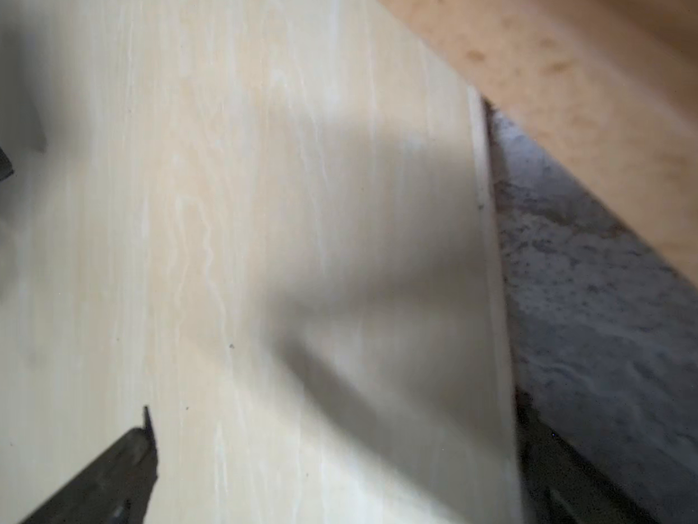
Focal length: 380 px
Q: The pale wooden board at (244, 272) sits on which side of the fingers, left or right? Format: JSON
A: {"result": "left"}
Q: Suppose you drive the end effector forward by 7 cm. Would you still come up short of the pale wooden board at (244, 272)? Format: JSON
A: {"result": false}
